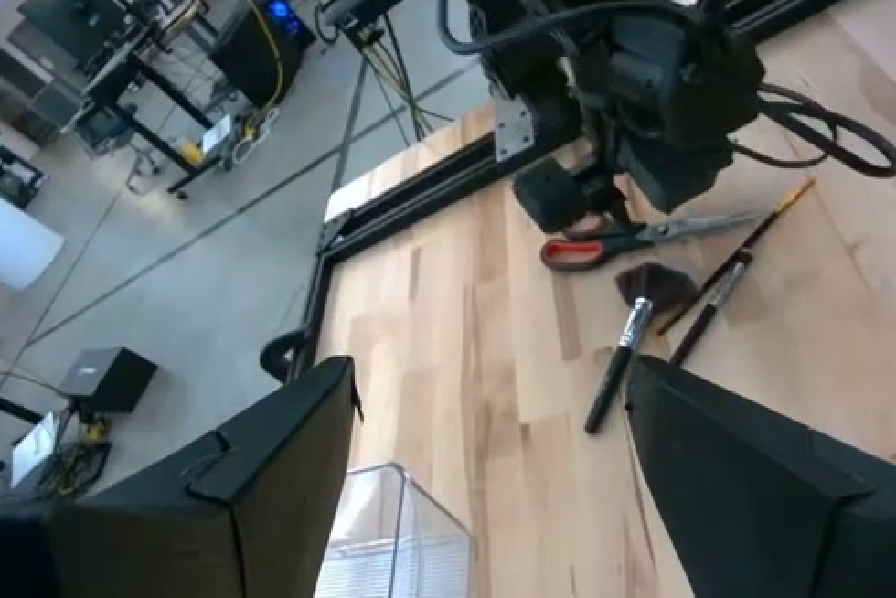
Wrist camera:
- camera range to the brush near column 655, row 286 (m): 0.479
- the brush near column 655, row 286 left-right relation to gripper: right
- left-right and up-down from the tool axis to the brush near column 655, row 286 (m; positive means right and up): [0.164, -0.117]
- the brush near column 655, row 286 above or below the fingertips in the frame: above
